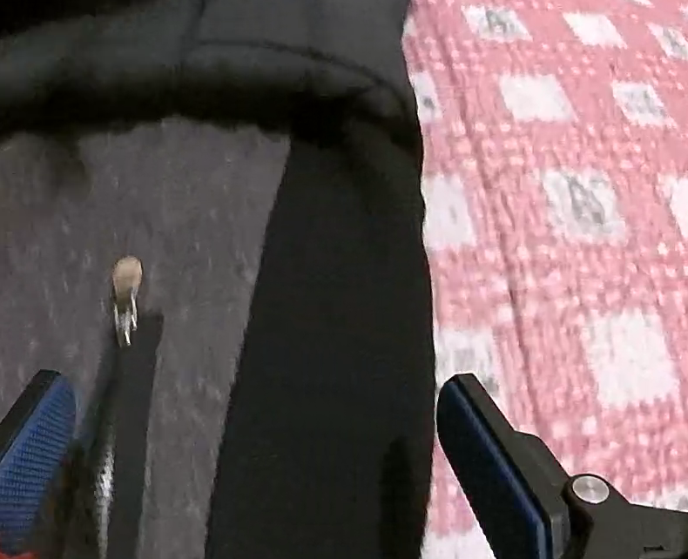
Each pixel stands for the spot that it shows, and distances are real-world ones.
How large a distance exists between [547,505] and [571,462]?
0.382 ft

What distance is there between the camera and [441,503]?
0.17 m

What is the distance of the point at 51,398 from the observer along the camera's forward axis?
9.2 cm

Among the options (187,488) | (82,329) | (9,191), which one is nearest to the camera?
(187,488)

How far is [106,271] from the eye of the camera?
0.554 feet

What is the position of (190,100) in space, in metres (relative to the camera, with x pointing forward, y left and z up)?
(0.200, 0.061, 0.072)

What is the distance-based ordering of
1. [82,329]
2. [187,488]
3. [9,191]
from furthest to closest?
[9,191], [82,329], [187,488]

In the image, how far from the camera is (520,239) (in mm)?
227

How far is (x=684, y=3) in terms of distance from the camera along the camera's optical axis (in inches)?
15.52

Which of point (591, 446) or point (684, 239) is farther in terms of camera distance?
point (684, 239)

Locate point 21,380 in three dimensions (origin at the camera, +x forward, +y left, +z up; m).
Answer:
(0.145, 0.100, -0.034)

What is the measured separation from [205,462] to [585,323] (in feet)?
0.51

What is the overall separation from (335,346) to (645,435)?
0.13 metres

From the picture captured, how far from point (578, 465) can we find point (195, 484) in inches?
5.22

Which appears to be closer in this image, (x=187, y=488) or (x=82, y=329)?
(x=187, y=488)

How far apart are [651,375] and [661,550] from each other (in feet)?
0.49

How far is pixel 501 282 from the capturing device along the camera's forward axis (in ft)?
0.70

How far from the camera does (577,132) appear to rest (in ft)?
0.88

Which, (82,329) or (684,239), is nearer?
(82,329)

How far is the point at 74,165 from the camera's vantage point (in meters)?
0.19

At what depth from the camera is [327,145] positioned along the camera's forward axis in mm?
209

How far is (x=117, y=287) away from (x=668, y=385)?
21.7 centimetres

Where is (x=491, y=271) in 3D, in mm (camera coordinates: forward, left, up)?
(217, -61, 3)
